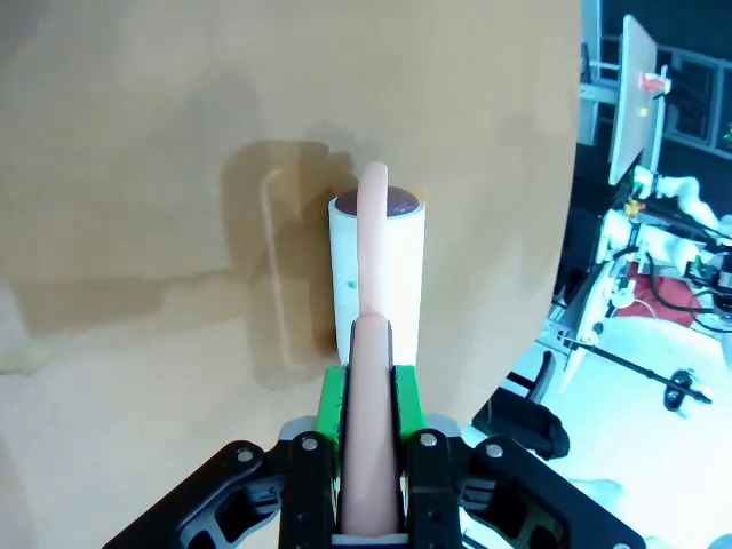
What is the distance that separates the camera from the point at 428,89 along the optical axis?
0.742 ft

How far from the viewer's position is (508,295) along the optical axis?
45.4 cm

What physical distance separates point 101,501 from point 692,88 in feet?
14.437

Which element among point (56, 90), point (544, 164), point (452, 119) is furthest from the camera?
point (544, 164)

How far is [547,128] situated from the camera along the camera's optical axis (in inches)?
15.64

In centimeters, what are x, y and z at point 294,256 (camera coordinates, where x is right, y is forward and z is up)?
(-3.4, 19.6, 1.1)

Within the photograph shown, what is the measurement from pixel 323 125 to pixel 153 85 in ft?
0.269

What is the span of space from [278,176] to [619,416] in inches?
121.03

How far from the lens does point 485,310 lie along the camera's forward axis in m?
0.409

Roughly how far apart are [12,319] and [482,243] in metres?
0.335

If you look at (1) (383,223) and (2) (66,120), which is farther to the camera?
(1) (383,223)

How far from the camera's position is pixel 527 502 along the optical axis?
0.265ft

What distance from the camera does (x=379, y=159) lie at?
0.216 metres

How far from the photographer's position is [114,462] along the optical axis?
0.484ft

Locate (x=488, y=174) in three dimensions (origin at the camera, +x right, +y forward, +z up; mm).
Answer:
(100, 320, 86)

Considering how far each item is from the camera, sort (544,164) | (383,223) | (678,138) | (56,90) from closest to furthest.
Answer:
1. (56,90)
2. (383,223)
3. (544,164)
4. (678,138)

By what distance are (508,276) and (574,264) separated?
1215 mm

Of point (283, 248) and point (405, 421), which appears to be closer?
point (405, 421)

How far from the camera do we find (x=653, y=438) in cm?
224.9

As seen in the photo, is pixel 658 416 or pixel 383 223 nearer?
pixel 383 223

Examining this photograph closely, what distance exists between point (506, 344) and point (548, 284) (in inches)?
5.75

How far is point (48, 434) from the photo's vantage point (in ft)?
0.399

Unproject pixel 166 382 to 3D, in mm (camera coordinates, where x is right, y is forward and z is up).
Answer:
(-86, 162, -44)
